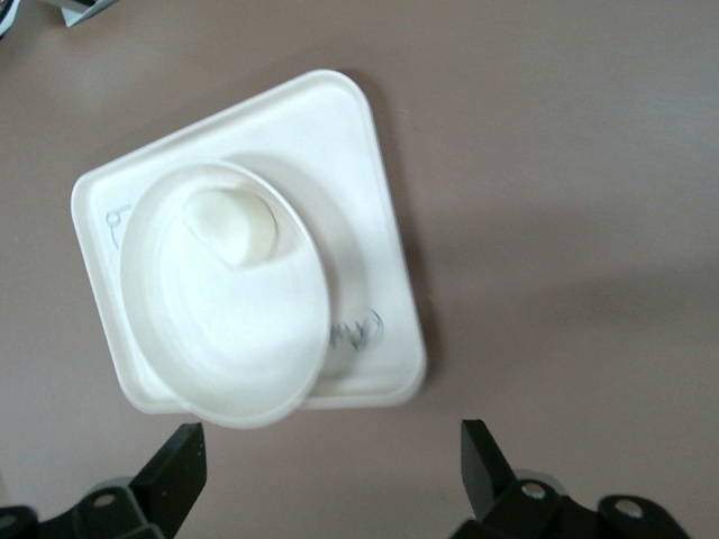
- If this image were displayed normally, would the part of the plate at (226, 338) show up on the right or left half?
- Left.
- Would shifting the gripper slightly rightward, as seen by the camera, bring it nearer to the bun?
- No.
